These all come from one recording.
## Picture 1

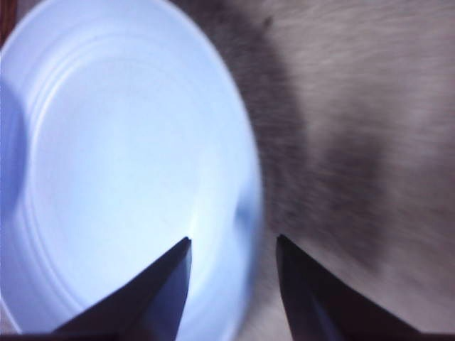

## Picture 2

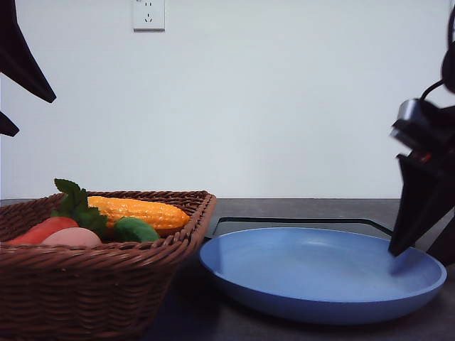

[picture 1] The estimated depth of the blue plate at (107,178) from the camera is 18.5 centimetres.
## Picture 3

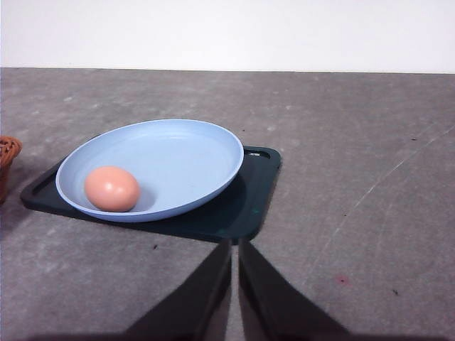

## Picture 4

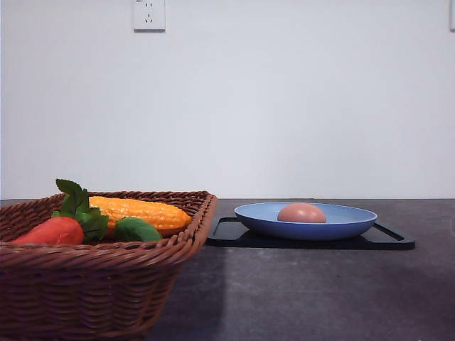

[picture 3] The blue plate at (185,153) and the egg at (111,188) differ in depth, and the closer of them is the egg.
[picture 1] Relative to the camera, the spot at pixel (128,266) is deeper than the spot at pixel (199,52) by 2.5 centimetres.
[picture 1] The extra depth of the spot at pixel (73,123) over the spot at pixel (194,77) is 4.1 centimetres.
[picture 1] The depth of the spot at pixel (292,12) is 13.1 centimetres.
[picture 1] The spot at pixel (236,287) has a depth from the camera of 14.7 centimetres.
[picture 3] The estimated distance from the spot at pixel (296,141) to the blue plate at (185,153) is 15.1 centimetres.
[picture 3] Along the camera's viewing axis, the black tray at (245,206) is 32.1 centimetres out.
